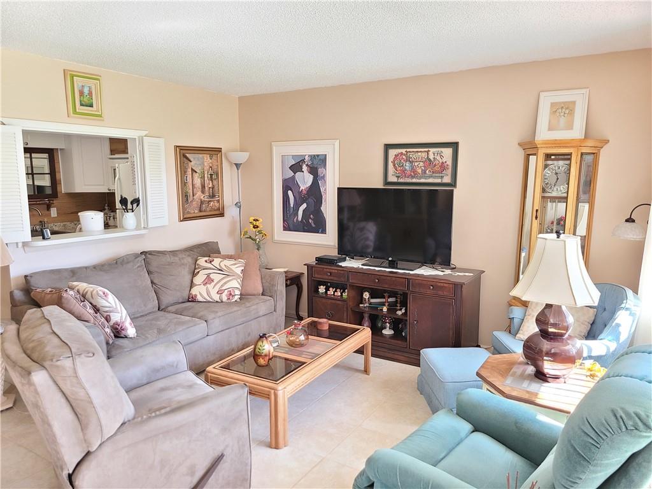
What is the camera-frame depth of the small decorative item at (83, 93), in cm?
404.4
